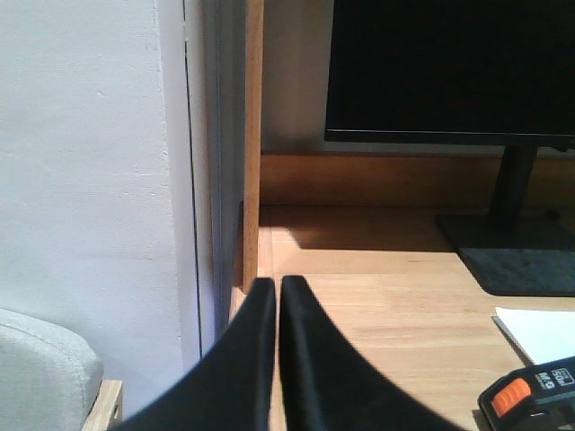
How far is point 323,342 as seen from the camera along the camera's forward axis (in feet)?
0.275

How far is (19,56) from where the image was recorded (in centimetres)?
37.0

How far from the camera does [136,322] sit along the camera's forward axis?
495 mm

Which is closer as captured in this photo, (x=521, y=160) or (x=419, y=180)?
(x=521, y=160)

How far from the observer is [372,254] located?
56.3 centimetres

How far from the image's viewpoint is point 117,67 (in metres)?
0.378

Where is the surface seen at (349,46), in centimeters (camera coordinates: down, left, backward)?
(-14.9, -7.4, -43.8)

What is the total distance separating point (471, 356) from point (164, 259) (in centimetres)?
30.8

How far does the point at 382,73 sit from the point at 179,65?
20.2cm

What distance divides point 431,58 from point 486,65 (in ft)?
0.179

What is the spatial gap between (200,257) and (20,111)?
0.876ft

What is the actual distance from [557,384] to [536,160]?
44.4cm

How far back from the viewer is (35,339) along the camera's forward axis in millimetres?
433

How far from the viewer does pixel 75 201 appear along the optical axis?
0.428 meters

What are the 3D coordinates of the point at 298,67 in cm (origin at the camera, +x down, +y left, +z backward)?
(-18.7, -3.5, -64.2)

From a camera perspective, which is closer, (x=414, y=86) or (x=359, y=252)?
(x=414, y=86)

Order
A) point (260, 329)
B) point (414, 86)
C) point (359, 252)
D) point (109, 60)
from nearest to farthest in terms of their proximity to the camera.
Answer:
point (260, 329)
point (109, 60)
point (414, 86)
point (359, 252)

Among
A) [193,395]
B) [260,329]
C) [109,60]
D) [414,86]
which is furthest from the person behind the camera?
[414,86]

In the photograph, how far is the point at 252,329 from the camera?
0.288ft

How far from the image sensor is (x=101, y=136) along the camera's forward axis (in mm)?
402

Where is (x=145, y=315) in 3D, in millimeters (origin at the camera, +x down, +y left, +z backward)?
(130, 141, -492)

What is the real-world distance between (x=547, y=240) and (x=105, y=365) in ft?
1.876

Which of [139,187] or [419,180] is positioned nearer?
[139,187]
